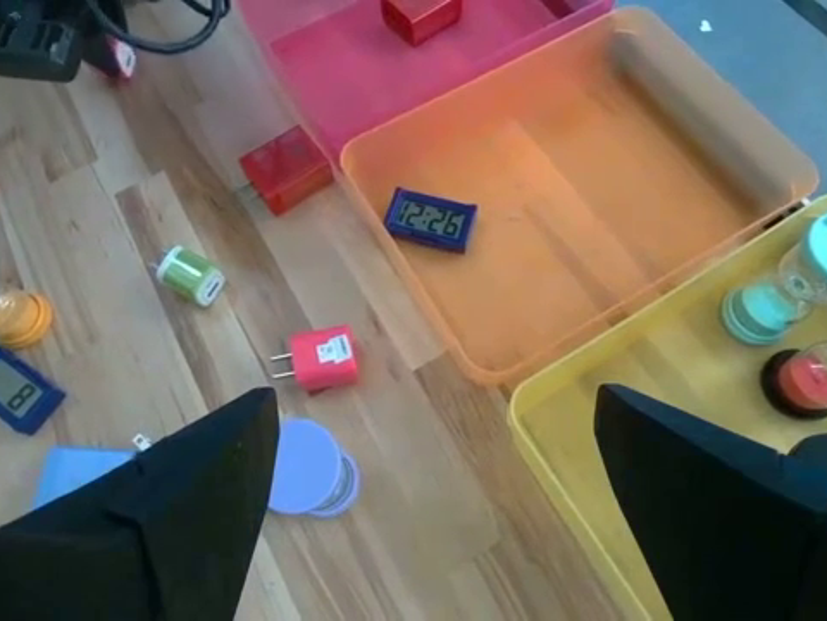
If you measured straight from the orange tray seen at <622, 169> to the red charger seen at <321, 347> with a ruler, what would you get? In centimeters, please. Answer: 26.8
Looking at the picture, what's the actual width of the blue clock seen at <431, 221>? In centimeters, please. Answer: 3.7
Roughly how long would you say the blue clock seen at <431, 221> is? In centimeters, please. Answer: 6.1
